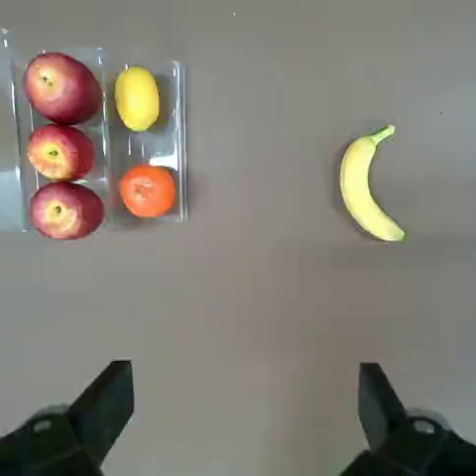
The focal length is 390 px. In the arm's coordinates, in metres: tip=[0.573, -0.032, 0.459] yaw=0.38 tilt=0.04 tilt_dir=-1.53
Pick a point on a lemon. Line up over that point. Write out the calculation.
Lemon: pixel (135, 86)
Going straight down, the gripper lands at: (271, 228)
Gap right in the picture ≈ -0.173 m
Gap up in the picture ≈ 0.195 m
Picture right, in the arm's axes = (cos(yaw), sin(yaw)) = (cos(0.38), sin(0.38)) = (0.929, 0.371)
Picture up, in the arm's axes = (-sin(yaw), cos(yaw)) = (-0.371, 0.929)
Move = gap right * picture right + gap up * picture up = -0.173 * (0.929, 0.371) + 0.195 * (-0.371, 0.929) = (-0.233, 0.117) m
Target = tip + move = (0.573, -0.032) + (-0.233, 0.117) = (0.340, 0.085) m
Distance to move = sqrt((-0.233)^2 + 0.117^2) = 0.261 m
Already lined up (within 0.02 m)? 0.261 >= 0.02, so no
